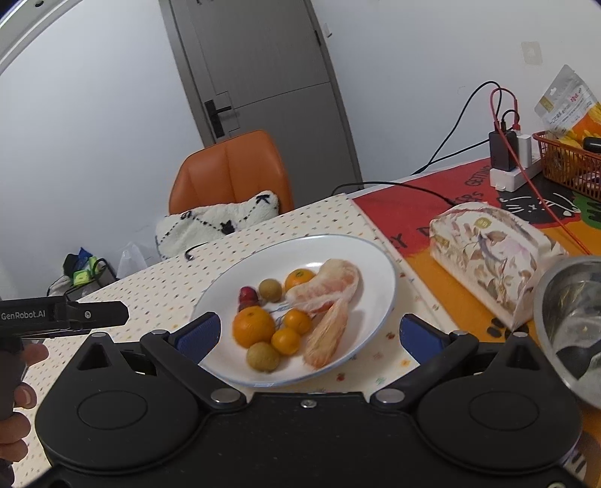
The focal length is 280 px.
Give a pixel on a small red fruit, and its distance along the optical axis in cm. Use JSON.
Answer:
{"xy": [248, 293], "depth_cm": 29.9}

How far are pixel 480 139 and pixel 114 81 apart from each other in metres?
1.935

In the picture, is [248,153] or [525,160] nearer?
[525,160]

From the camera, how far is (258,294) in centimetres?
30.4

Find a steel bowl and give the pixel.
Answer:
(571,322)

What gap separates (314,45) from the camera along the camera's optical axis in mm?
1409

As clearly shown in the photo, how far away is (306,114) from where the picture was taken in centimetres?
159.7

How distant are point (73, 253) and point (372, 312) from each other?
7.346ft

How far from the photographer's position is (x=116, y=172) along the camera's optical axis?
1443 millimetres

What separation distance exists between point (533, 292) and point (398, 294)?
0.134m

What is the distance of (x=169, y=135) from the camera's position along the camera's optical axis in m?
1.457

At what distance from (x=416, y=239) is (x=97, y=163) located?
6.258ft

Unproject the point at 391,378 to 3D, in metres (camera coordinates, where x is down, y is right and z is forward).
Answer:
(0.101, 0.064, 0.193)

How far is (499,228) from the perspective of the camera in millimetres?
198

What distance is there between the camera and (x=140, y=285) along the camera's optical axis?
0.469 metres

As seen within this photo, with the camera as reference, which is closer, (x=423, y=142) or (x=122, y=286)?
(x=122, y=286)

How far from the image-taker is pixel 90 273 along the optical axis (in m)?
1.484

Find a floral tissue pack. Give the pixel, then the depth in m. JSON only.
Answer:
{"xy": [488, 259], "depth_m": 0.201}

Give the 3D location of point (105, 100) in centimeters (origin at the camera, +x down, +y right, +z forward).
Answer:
(-92.5, -127.4, 122.8)

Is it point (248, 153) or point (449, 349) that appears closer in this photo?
point (449, 349)
